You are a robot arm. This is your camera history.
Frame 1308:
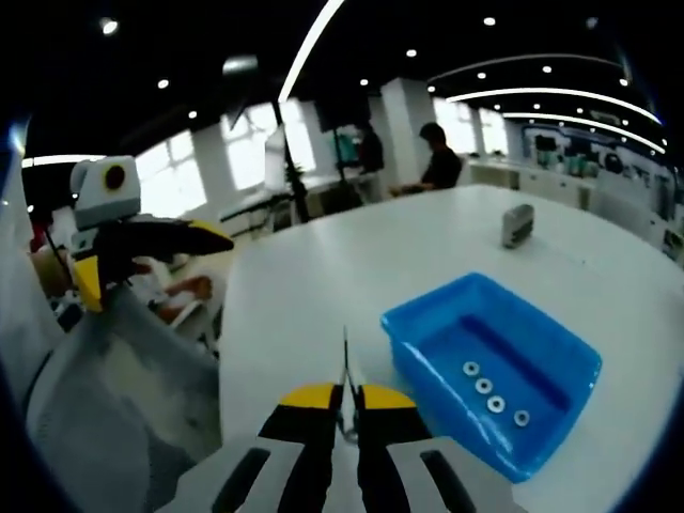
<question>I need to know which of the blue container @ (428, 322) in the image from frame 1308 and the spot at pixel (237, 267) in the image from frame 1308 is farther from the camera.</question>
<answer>the spot at pixel (237, 267) in the image from frame 1308</answer>
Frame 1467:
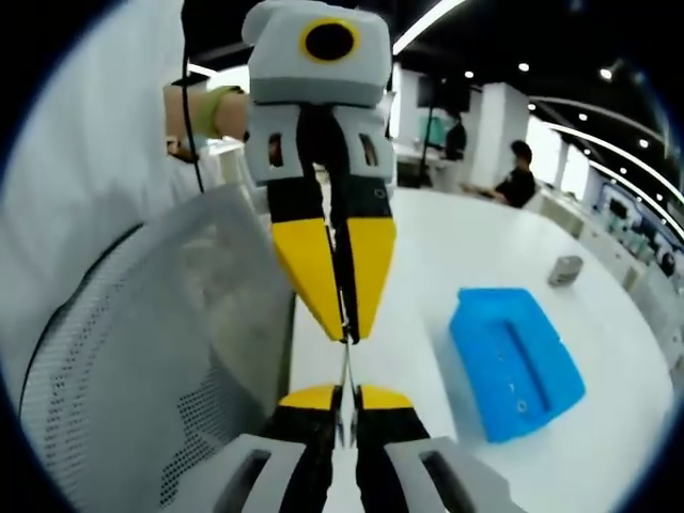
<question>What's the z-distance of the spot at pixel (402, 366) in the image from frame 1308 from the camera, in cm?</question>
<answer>about 17.6 centimeters</answer>
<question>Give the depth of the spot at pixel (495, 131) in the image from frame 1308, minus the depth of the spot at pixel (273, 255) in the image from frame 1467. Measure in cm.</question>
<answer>414.6 centimeters</answer>
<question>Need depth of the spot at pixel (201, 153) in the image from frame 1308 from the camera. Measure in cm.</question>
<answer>about 301.2 centimeters</answer>
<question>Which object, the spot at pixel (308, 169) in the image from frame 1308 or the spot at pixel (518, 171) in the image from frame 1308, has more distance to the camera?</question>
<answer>the spot at pixel (308, 169) in the image from frame 1308</answer>
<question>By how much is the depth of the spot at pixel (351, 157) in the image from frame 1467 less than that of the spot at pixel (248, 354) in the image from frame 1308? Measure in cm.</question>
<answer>14.7 centimeters</answer>
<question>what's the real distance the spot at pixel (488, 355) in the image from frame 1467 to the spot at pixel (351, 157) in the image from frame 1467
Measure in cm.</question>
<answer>about 19.0 centimeters</answer>
